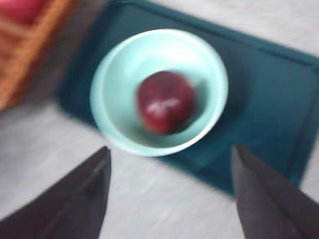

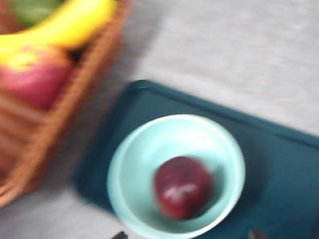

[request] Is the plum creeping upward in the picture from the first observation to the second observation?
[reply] no
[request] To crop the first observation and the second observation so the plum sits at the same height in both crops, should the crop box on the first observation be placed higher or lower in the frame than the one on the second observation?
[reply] higher
